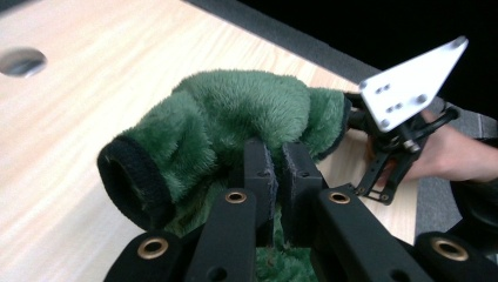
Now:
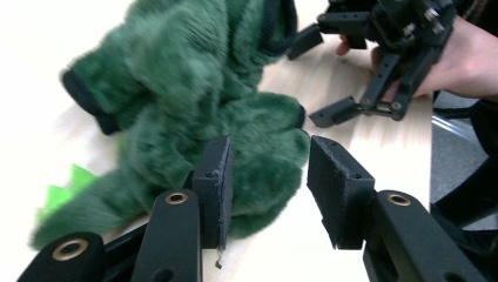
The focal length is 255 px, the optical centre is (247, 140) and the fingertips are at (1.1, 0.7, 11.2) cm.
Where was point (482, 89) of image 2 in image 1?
[453, 178]
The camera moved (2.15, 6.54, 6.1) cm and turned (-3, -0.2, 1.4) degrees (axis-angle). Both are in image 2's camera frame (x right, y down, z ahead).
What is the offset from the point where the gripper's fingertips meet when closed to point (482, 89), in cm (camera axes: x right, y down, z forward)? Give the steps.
In image 1: (453, 178)
Lens distortion: small
With the camera's turn undone = (453, 178) rotated by (3, 0.2, -1.4) degrees = (454, 160)
Shift in y = 160 - 89 = 71 px
Pixels from centre = 160 - 140 = 20 px
Depth = (focal length · move down - pixels from centre · move ahead) / shift = (255 · 6.54 - 20 · 6.1) / 71 = (1667.7 - 122) / 71 = 1545.7 / 71 = 21.8 cm
Right of the camera = (x - centre x) · depth / focal length = (482 - 247) · 21.8 / 255 = 20.1 cm
Down from the camera = (y - centre y) · depth / focal length = (89 - 140) · 21.8 / 255 = -4.4 cm
Offset = (right, down, depth) - fingertips = (20.1, -4.4, 21.8) - (1.1, 0.7, 11.2) = (19.0, -5.1, 10.6) cm
If I closed now, would that point be between the fingertips? no
